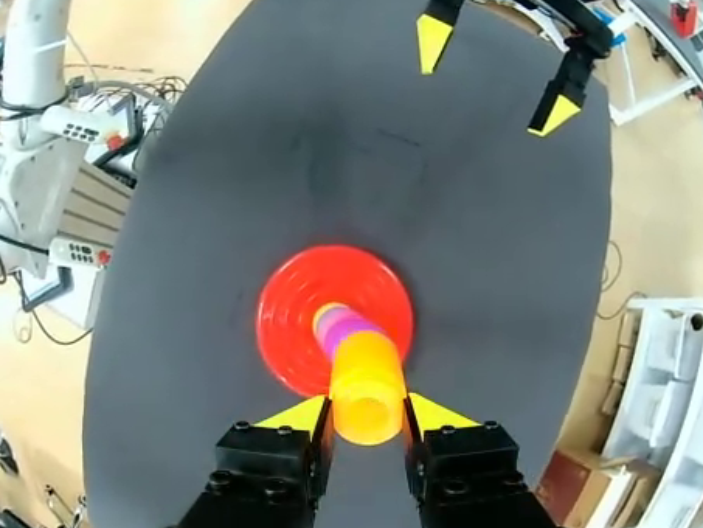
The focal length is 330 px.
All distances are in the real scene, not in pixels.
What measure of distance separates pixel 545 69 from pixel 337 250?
47.0cm

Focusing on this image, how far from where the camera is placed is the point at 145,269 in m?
0.343

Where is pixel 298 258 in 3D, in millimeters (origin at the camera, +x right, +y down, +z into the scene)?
(-55, -6, 340)

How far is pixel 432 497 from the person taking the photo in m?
0.065

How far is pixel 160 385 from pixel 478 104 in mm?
554

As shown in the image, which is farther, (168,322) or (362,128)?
(362,128)

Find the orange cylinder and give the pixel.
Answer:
(367, 379)

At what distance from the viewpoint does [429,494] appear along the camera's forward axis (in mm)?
67

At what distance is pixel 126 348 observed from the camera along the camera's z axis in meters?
0.334

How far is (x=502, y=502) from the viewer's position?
57 millimetres

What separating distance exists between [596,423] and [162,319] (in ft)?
6.032

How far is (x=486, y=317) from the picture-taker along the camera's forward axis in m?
0.373

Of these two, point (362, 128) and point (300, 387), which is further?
point (362, 128)

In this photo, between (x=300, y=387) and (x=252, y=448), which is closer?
(x=252, y=448)

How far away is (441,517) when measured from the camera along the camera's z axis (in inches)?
2.21

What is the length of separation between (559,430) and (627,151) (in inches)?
71.87

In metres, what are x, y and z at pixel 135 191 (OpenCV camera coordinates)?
(-0.277, -0.095, 0.347)

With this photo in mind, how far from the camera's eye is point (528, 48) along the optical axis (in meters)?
0.414
